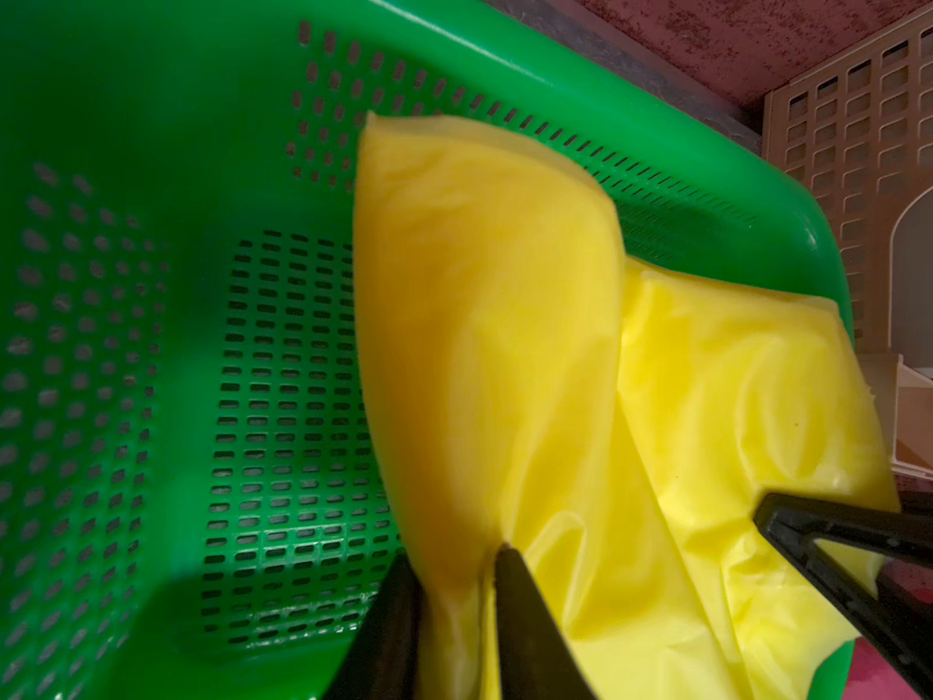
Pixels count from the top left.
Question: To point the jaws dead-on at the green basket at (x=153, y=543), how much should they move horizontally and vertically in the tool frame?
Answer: Left 4.6 inches, down 1.6 inches.

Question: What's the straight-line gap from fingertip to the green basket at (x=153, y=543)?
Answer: 5.1 inches.

